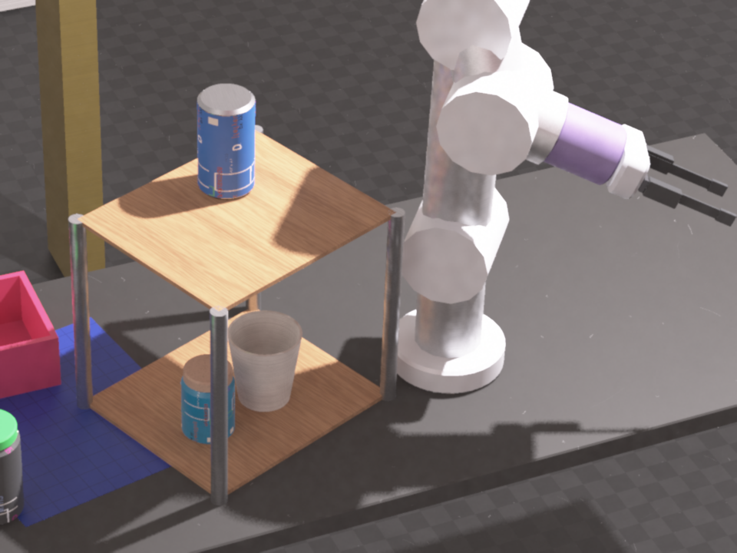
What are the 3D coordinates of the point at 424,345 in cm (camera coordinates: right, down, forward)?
(6.8, 8.4, 304.7)

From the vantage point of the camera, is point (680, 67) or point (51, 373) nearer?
point (51, 373)

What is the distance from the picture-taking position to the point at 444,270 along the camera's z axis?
2.94 m

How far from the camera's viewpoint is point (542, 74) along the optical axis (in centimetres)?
280.1

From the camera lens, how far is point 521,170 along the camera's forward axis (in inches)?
193.09

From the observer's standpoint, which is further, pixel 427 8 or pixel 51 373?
pixel 51 373

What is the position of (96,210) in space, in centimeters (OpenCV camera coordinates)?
(-31.2, -7.5, 285.4)

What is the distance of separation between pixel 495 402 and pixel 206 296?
0.47 m

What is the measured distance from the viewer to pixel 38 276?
14.984 ft

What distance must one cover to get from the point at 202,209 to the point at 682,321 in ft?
2.24

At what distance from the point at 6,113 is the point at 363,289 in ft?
6.46

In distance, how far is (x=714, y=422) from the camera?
3042 mm

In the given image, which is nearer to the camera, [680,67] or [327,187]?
[327,187]

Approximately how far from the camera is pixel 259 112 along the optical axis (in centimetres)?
504.2

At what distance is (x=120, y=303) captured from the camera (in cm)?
316.6

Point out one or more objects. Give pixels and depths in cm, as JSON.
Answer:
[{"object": "cup", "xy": [264, 358], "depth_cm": 292.7}, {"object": "jar", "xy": [201, 399], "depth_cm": 289.3}]

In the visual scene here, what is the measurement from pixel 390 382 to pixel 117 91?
86.88 inches

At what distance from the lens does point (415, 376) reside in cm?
303.7
